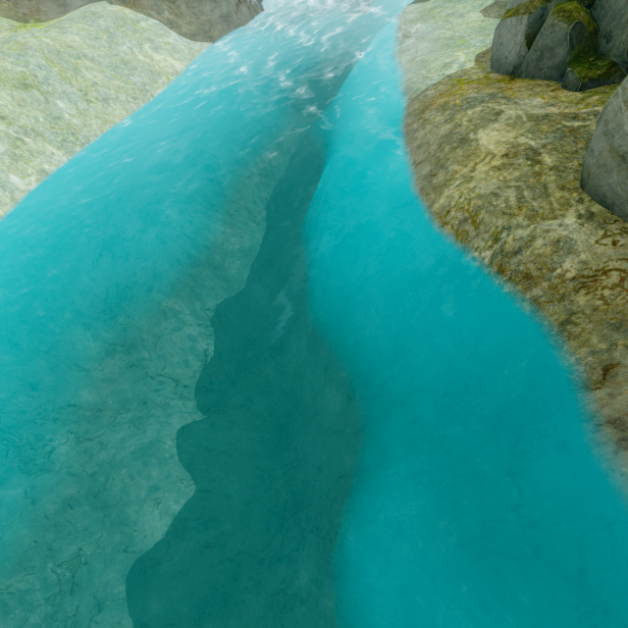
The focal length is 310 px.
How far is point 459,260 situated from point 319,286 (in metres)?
5.42

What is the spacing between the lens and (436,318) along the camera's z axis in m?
8.65

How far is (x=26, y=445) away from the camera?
11289mm

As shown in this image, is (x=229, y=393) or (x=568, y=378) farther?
(x=229, y=393)

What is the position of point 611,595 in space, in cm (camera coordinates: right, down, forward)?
(455, 430, 480)

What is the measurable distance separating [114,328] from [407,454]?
13490 millimetres

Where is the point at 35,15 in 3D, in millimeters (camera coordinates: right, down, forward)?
(-18715, -20102, 21125)

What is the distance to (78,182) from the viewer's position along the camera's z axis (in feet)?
51.6

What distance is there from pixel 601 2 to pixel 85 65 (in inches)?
883

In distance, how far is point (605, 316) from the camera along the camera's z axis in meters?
5.71

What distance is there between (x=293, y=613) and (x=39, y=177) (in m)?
20.6

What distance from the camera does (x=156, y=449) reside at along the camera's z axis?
39.8 feet

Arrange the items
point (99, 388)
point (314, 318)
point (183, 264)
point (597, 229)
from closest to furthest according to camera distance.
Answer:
point (597, 229)
point (314, 318)
point (99, 388)
point (183, 264)

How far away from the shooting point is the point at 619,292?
18.5ft

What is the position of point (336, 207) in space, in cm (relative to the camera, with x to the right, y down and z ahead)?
(87, -421, 1243)

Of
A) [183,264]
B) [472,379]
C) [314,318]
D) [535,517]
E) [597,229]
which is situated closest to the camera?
[535,517]

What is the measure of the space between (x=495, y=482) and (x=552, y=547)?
49.0 inches

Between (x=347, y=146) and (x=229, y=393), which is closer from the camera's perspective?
(x=347, y=146)

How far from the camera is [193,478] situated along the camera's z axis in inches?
490

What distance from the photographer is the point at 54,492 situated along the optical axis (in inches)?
432

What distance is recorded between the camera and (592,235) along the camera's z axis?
6.20 meters

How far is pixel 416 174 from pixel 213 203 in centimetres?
1205
